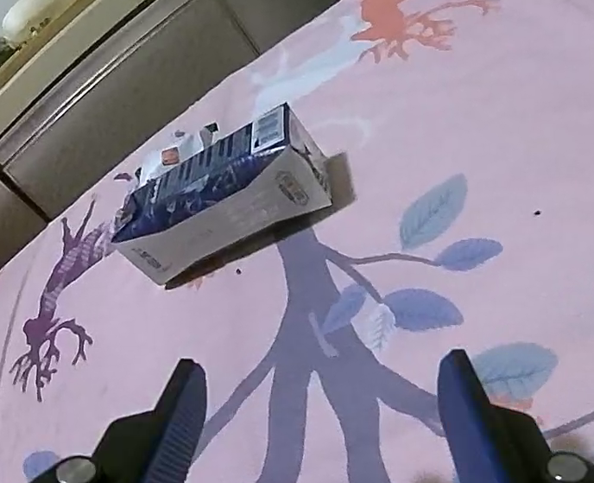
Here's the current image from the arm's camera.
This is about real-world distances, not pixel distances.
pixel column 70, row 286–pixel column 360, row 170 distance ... 25.8 centimeters.
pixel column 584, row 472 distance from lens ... 7.3 centimeters.
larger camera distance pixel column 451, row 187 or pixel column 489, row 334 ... Pixel column 451, row 187.
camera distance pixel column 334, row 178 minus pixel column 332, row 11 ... -15.9 centimeters.
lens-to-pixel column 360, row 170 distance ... 28.9 centimeters.
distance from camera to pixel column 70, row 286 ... 40.3 centimeters.
